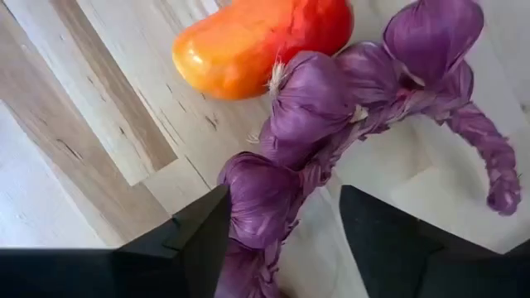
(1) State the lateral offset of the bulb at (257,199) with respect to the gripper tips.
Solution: Left by 1.4 cm.
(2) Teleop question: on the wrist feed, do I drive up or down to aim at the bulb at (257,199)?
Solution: Down.
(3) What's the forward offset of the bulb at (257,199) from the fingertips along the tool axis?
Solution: 2.0 cm.
